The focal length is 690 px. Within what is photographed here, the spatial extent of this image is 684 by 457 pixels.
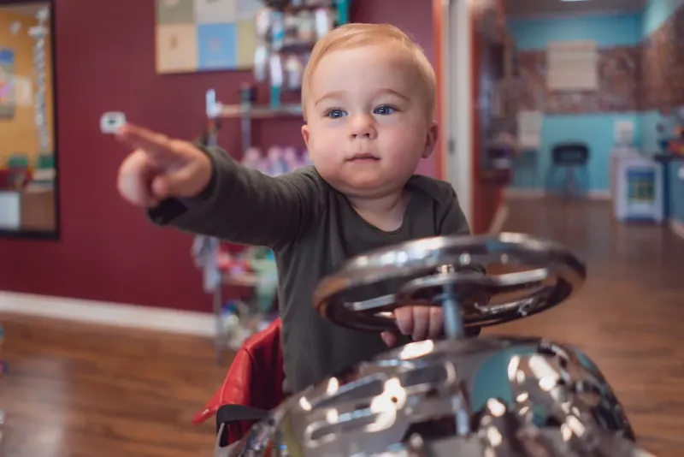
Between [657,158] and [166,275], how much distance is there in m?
6.17

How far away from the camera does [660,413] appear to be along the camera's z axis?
2617 mm

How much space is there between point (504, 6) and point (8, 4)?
6.67 m

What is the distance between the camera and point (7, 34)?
14.2ft

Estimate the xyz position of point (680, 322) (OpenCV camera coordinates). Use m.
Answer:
(1.90, 0.53, 3.88)

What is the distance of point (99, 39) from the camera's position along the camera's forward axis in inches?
157

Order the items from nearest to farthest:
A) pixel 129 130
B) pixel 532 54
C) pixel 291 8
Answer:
1. pixel 129 130
2. pixel 291 8
3. pixel 532 54

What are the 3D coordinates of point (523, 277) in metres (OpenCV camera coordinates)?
(0.21, 0.06, 0.79)

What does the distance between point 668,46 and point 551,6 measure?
3029 mm

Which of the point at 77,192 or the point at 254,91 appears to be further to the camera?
the point at 77,192

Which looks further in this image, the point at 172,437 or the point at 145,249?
the point at 145,249

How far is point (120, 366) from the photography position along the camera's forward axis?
3289 mm

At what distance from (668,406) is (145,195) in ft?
8.57

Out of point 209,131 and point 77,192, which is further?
point 77,192

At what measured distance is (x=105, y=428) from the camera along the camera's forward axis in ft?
8.42

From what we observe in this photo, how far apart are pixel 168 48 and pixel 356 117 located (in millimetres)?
3099

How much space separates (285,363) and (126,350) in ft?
8.69

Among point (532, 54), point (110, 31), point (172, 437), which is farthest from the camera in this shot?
point (532, 54)

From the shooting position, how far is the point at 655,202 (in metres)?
8.08

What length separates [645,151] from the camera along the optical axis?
10.2 metres

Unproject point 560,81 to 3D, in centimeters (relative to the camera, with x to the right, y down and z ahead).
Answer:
(368, -247, 1162)

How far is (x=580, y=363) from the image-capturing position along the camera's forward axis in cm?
74

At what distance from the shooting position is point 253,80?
3.62m
